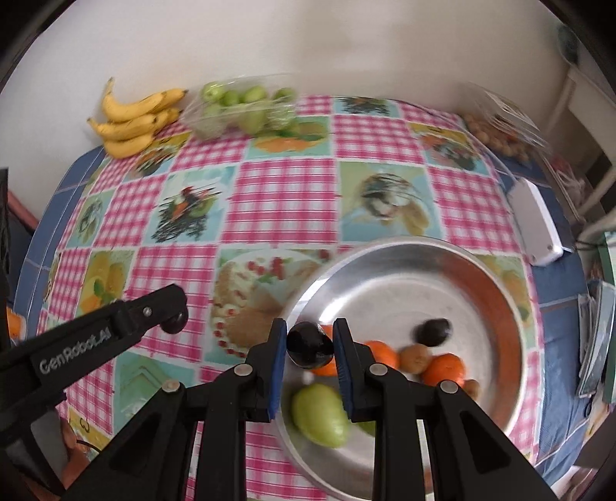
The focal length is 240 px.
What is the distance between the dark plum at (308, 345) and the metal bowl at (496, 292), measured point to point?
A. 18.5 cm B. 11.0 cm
A.
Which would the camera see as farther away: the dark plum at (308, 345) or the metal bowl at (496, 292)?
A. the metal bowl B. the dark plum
A.
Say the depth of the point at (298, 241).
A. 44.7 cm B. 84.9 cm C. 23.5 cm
C.
